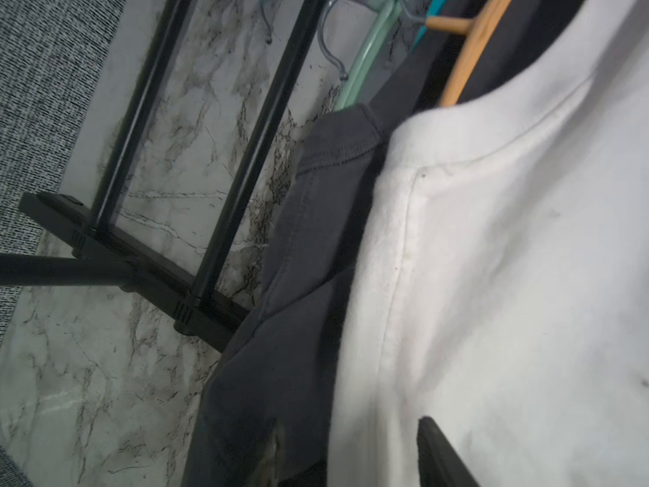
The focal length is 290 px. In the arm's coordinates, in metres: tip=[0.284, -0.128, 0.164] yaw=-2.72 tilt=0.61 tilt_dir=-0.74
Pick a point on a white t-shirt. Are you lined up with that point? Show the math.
White t-shirt: pixel (549, 320)
Going straight down, the gripper lands at: (348, 423)
Gap right in the image ≈ 0.070 m
Gap up in the image ≈ 0.033 m
Image right, in the arm's axes = (cos(yaw), sin(yaw)) = (cos(-2.72), sin(-2.72)) = (-0.912, -0.409)
Image up, in the arm's axes = (-sin(yaw), cos(yaw)) = (0.409, -0.912)
Move = gap right × image right + gap up × image up = 0.070 × (-0.912, -0.409) + 0.033 × (0.409, -0.912) = (-0.050, -0.059) m
Target = tip + move = (0.284, -0.128) + (-0.050, -0.059) = (0.234, -0.187) m
Distance to move = √((-0.050)² + (-0.059)²) = 0.077 m
Lined up (within 0.02 m)? 0.077 ≥ 0.02, so no
